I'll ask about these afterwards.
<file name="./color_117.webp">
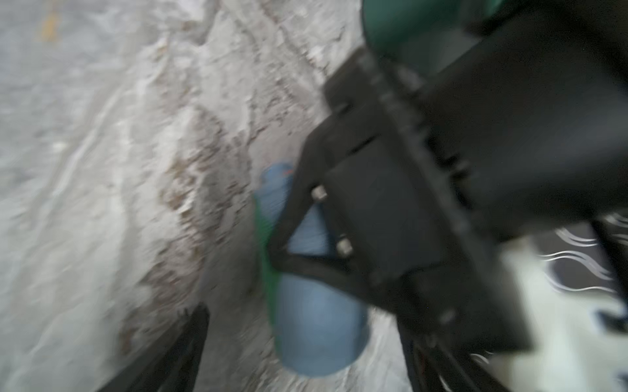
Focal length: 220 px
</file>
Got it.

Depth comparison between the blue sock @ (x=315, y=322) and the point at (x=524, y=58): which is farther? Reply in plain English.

Out of the blue sock @ (x=315, y=322) and the point at (x=524, y=58), the one further from the camera is the blue sock @ (x=315, y=322).

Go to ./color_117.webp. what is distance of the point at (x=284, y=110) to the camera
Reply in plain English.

The distance between the lens and the point at (x=284, y=110) is 14.4 centimetres.

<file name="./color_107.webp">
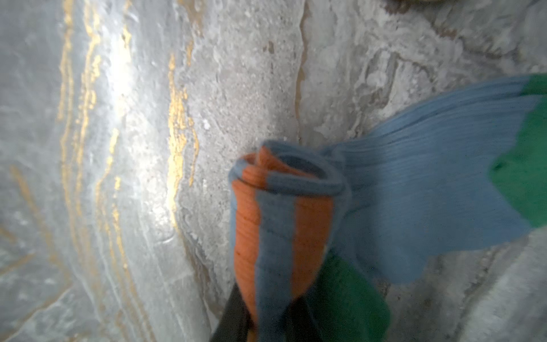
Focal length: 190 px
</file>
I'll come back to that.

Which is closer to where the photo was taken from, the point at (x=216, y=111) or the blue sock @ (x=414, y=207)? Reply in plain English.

Of the point at (x=216, y=111) and the blue sock @ (x=414, y=207), the one in front from the camera's view is the point at (x=216, y=111).

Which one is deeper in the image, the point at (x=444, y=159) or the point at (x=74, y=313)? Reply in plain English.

In this photo, of the point at (x=74, y=313) and the point at (x=444, y=159), the more distant one is the point at (x=444, y=159).

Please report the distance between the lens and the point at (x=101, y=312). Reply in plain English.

Seen from the camera, the point at (x=101, y=312) lies at a depth of 9.0 centimetres.

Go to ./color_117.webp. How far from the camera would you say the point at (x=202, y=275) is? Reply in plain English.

From where the picture was taken, the point at (x=202, y=275) is about 12.5 centimetres away.

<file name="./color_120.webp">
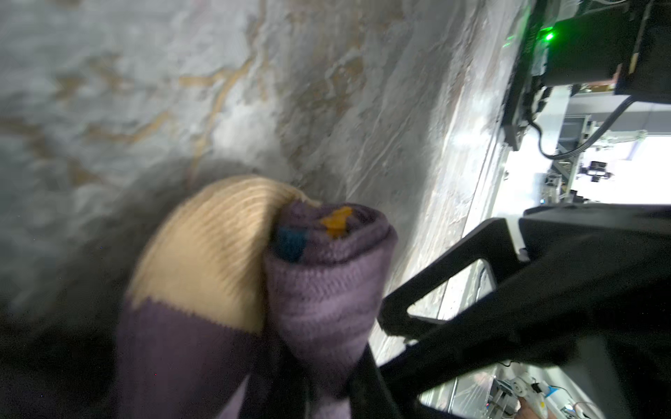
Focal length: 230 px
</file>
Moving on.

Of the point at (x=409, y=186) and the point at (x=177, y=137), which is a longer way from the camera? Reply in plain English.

When the point at (x=409, y=186) and the point at (x=177, y=137) are compared by camera distance, the farther is the point at (x=409, y=186).

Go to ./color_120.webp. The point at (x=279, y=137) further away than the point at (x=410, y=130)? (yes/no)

no

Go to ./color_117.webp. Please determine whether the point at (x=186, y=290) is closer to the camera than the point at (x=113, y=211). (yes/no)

no

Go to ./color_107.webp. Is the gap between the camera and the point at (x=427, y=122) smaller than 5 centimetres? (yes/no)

no

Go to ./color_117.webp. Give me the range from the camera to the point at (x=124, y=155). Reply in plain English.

Along the camera's viewing axis, the point at (x=124, y=155) is 9.4 centimetres out.

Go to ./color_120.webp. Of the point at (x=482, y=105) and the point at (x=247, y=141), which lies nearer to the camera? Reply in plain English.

In the comparison between the point at (x=482, y=105) and the point at (x=247, y=141), the closer to the camera is the point at (x=247, y=141).

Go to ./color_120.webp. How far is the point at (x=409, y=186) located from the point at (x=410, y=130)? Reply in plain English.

The point at (x=409, y=186) and the point at (x=410, y=130) are 3.0 centimetres apart.

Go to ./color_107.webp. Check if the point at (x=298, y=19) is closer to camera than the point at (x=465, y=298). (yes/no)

yes

